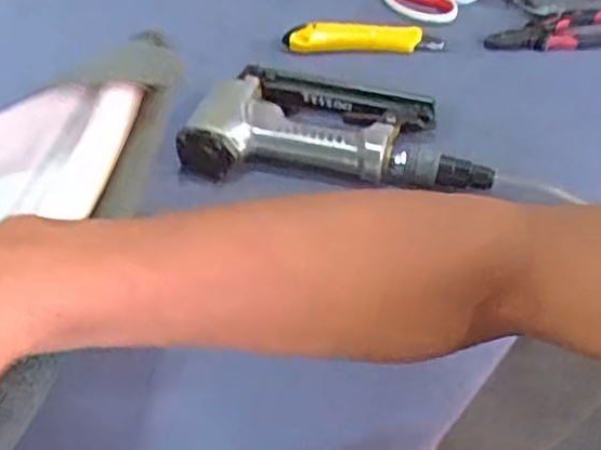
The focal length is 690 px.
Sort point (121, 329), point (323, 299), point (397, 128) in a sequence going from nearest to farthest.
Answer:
point (121, 329) < point (323, 299) < point (397, 128)

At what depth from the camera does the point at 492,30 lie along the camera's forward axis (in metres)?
0.67

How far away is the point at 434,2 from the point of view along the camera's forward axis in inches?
28.60

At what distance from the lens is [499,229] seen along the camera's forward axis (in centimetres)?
30.7

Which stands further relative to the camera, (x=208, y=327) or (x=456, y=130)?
(x=456, y=130)

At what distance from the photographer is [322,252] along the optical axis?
0.28 m

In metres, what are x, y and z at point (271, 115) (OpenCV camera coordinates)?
(-0.025, -0.094, 0.595)

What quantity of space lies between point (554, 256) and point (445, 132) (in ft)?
1.08

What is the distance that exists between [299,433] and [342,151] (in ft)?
0.77

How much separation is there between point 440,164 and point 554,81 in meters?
0.18

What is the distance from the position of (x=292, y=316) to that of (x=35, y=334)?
0.10 metres

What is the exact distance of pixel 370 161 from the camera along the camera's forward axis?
1.836ft

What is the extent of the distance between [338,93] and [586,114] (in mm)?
238

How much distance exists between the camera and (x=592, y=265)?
0.965 ft

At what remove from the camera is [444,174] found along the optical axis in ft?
1.82

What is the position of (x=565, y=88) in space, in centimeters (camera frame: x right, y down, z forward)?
(24.6, -12.7, 64.7)

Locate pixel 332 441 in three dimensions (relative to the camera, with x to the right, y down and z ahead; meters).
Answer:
(0.020, 0.134, 0.429)

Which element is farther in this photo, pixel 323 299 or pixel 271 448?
pixel 271 448

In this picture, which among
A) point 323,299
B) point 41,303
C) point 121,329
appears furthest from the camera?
point 323,299

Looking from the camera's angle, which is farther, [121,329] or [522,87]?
[522,87]

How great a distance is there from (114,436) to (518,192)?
1.138ft

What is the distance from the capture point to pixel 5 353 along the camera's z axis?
8.81 inches

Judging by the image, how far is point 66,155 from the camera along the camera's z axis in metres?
0.36
